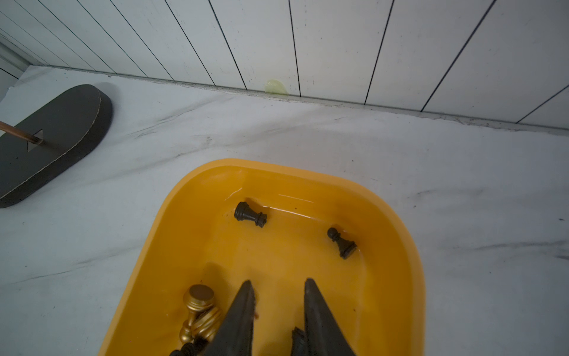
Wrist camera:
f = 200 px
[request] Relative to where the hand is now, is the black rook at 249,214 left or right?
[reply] left
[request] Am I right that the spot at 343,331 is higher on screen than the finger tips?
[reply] no
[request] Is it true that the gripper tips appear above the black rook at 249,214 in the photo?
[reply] no
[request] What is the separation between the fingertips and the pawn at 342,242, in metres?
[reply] 0.086 m
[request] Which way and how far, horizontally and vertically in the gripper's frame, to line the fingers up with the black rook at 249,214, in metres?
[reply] left: 0.026 m, down: 0.020 m
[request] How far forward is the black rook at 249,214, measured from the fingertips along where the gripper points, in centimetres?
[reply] 8.5 cm
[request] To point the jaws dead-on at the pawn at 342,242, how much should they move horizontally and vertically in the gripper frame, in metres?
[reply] right: 0.053 m, down: 0.029 m
